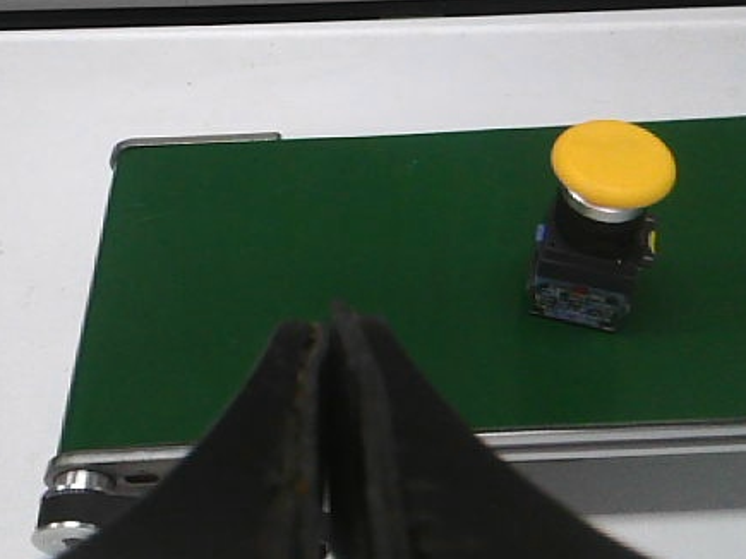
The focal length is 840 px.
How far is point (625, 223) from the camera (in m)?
0.277
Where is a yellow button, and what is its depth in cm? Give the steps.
Location: (614, 163)
Opposite edges: (553, 164), (674, 164)
Apparent size = 674 - 553 = 121 px
True size ≈ 3.7 cm
Depth = focal length * true size / apparent size = 840 * 3.7 / 121 = 25.7 cm
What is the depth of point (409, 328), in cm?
32.0
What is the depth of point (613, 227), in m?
0.278
